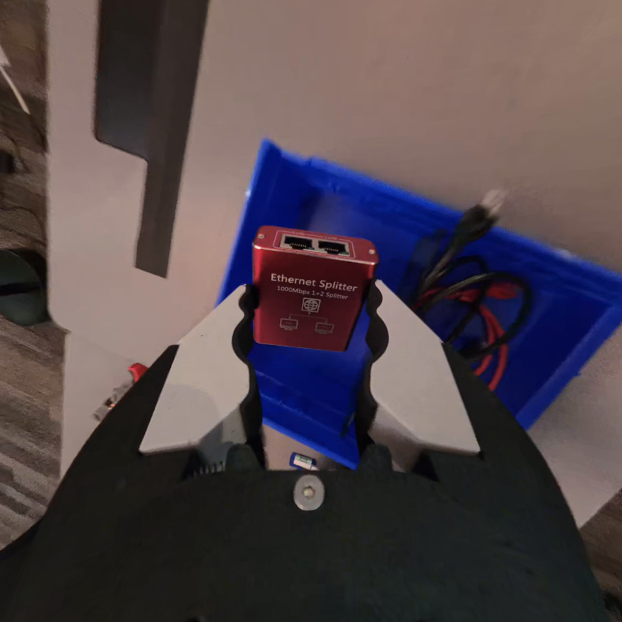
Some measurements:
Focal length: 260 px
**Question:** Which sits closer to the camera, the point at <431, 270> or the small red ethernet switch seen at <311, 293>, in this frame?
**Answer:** the small red ethernet switch seen at <311, 293>

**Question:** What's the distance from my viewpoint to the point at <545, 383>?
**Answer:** 8.9 in

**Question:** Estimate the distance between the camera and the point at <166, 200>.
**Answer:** 12.1 in

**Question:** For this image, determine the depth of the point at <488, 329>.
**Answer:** 10.3 in

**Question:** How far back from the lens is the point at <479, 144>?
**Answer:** 9.0 in

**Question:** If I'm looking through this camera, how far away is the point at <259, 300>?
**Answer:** 5.3 in

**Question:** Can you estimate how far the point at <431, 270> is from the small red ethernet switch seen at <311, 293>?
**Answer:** 3.5 in

